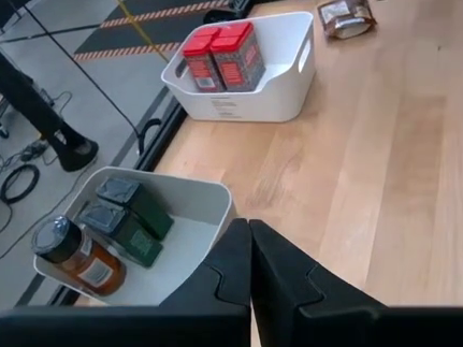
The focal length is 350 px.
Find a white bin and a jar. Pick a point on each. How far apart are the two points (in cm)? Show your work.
White bin: pixel (271, 104), depth ≈ 44.5 cm
Jar: pixel (61, 244), depth ≈ 32.6 cm
Offset across the image ≈ 26.7 cm
Depth offset = 44.5 − 32.6 = 11.9 cm
Distance = √(offset across the image² + depth offset²) = √(26.7² + 11.9²) = 29.2 cm
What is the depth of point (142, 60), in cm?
262.9
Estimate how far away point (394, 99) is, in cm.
42.3
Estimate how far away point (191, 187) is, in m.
0.357
